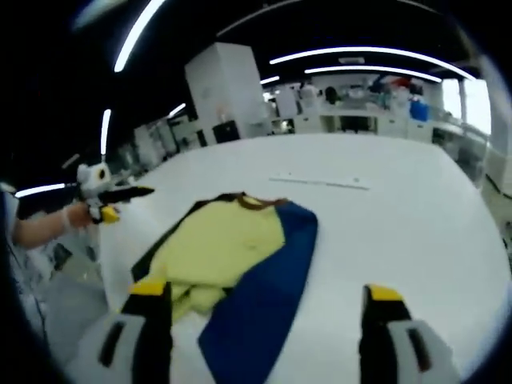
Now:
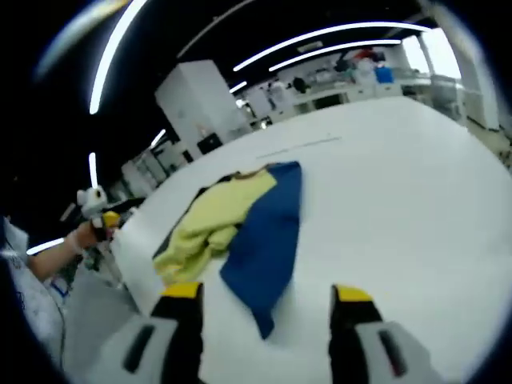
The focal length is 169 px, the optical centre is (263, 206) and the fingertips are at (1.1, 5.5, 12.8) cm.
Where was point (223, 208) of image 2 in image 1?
[216, 247]
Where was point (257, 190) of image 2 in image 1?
[259, 238]
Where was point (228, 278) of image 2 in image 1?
[205, 350]
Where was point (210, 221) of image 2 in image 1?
[197, 267]
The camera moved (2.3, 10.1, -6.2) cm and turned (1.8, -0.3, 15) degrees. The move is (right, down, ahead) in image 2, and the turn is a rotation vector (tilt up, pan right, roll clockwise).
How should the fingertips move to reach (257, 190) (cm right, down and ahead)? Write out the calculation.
In image 1: (259, 238)
Lens distortion: small
Corrected for the turn = (259, 238) rotated by (-1.8, 0.3, -15) degrees = (269, 243)
Disparity in y = 243 − 190 = 53 px
Pixels from centre = 243 − 206 = 37 px
Depth = (focal length × move down − pixels from centre × move ahead) ÷ disparity = (169 × 10.1 − 37 × (-6.2)) ÷ 53 = (1706.9 − (-229.4)) ÷ 53 = 1936.3 ÷ 53 = 36.5 cm
Right of the camera ≈ -1.4 cm
Down from the camera ≈ -3.6 cm
Offset = (right, down, depth) − fingertips = (-1.4, -3.6, 36.5) − (1.1, 5.5, 12.8) = (-2.5, -9.1, 23.7) cm
If I closed now, would that point be between the fingertips? no
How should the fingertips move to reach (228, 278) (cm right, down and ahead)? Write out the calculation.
In image 1: (205, 350)
Lens distortion: too large to triangulate
Depth ≈ 20.3 cm
Right of the camera ≈ -4.6 cm
Down from the camera ≈ 9.5 cm
Offset = (right, down, depth) − fingertips = (-4.6, 9.5, 20.3) − (1.1, 5.5, 12.8) = (-5.7, 4.0, 7.5) cm
If I closed now, would that point be between the fingertips? no
